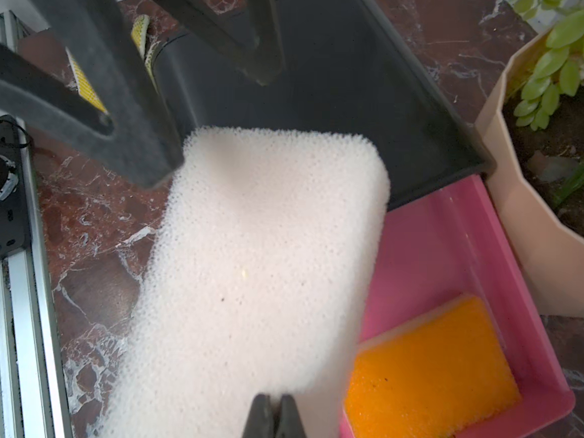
1. how long is the orange sponge at pixel (431, 381) actually, not in the image
[centimetres]
A ruler laid along the orange sponge at pixel (431, 381) would read about 11.3 centimetres.
